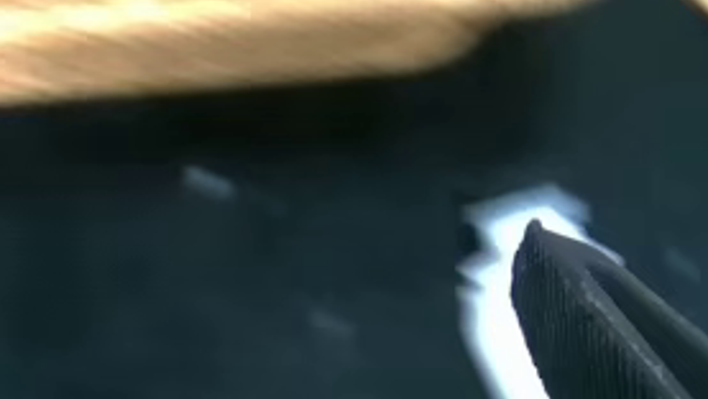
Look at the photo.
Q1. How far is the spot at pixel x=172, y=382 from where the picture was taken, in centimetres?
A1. Maybe 23.4 cm.

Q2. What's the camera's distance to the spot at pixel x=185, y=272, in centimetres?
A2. About 23.9 cm.

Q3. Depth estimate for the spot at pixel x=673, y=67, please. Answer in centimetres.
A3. It's roughly 30.8 cm from the lens.

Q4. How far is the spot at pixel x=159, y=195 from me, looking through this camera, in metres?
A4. About 0.238 m from the camera.

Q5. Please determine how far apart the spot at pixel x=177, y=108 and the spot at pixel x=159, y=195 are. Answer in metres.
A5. They're about 0.026 m apart.

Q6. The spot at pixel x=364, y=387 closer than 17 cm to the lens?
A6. No

